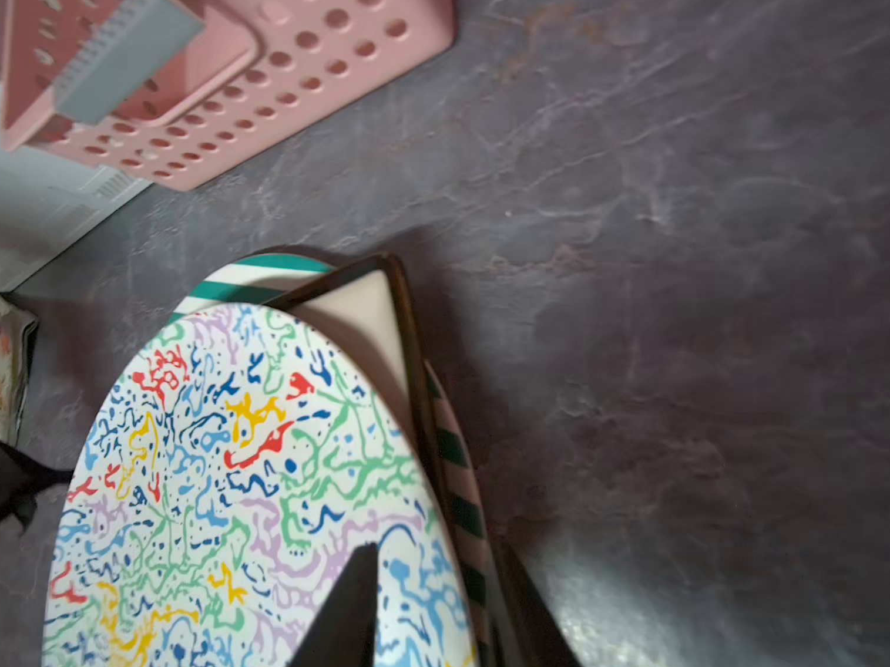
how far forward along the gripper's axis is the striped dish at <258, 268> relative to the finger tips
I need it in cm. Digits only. 13.4
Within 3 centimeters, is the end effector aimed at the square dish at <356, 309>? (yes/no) No.
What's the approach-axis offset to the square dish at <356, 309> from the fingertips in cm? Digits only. 7.1
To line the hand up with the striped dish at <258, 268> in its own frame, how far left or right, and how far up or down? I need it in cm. left: 8.8, up: 2.9
